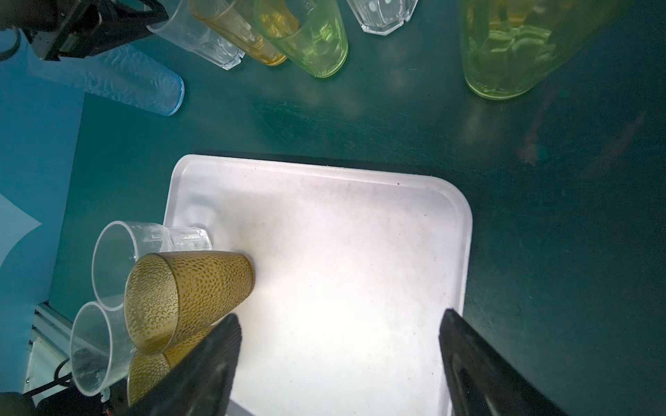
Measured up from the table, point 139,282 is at 9.9 cm.
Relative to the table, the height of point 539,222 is 0.0 cm.
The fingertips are 13.4 cm off the table.
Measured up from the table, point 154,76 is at 4.5 cm.
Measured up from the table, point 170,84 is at 2.3 cm.
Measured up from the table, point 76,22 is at 15.2 cm.
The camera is 22.5 cm above the table.
